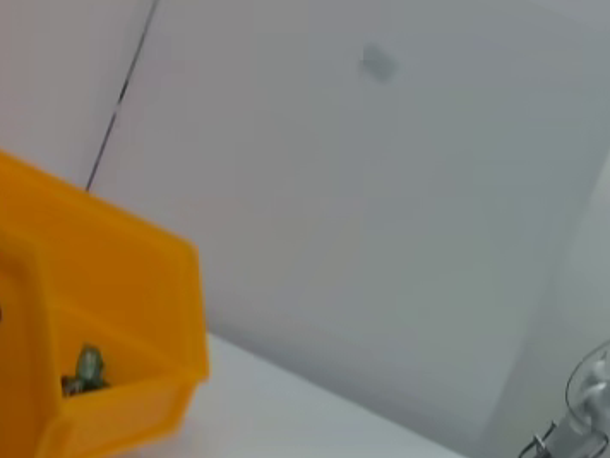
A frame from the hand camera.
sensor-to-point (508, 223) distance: 86.6 centimeters
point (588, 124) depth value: 84.5 centimeters
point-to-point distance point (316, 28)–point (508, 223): 23.1 centimeters
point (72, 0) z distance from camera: 79.8 centimeters
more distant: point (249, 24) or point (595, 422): point (595, 422)
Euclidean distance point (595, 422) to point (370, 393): 121.4 centimeters
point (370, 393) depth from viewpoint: 90.3 centimeters
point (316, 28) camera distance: 89.1 centimeters
